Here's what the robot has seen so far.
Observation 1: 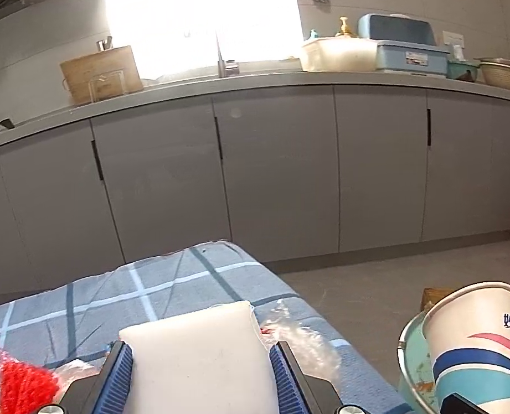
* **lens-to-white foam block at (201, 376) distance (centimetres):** 10.5
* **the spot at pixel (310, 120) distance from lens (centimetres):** 117.2
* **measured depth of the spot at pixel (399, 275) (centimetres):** 130.7
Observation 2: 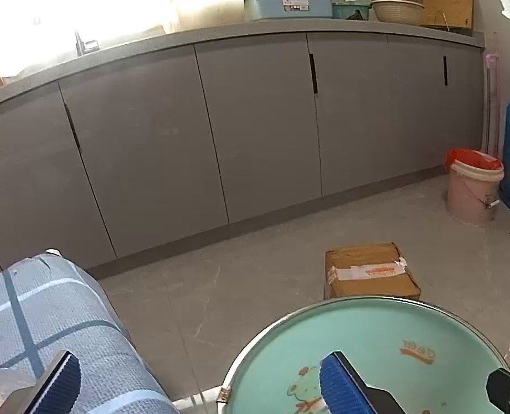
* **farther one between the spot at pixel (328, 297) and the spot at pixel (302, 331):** spot at pixel (328, 297)
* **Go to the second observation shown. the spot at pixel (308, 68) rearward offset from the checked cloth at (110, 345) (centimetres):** 90.0
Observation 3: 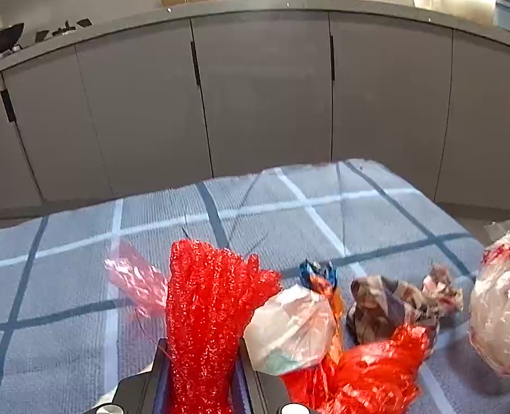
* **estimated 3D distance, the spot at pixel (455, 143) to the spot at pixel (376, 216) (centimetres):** 97.6
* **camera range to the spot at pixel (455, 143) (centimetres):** 108.2
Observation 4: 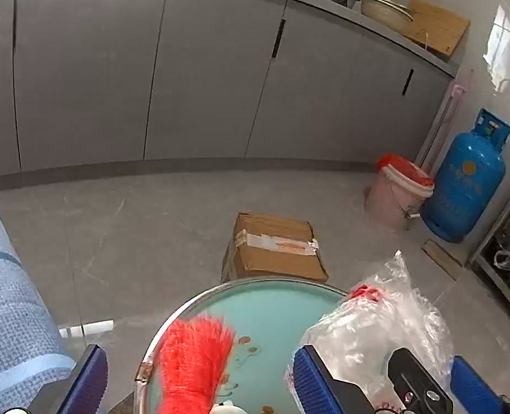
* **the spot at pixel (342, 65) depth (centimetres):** 129.3
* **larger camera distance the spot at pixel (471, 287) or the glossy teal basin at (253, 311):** spot at pixel (471, 287)
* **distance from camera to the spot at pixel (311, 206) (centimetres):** 137.5
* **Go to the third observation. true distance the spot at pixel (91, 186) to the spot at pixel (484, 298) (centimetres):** 139.6
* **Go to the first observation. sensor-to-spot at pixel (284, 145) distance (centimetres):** 118.9
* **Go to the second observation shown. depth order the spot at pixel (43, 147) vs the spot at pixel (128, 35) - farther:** spot at pixel (128, 35)
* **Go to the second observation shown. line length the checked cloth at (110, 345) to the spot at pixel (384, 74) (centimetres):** 140.8
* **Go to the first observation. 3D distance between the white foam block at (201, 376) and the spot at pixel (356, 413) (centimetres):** 5.7
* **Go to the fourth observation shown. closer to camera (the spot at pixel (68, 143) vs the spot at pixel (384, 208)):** spot at pixel (68, 143)
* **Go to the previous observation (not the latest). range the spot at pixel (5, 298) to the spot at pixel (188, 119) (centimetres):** 96.4
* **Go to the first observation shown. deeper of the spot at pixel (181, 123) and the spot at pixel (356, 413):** spot at pixel (181, 123)
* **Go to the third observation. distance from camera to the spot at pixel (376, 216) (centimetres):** 35.9
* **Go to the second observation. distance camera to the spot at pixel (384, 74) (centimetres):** 128.7
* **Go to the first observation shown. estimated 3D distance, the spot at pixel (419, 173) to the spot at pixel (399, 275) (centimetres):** 42.1
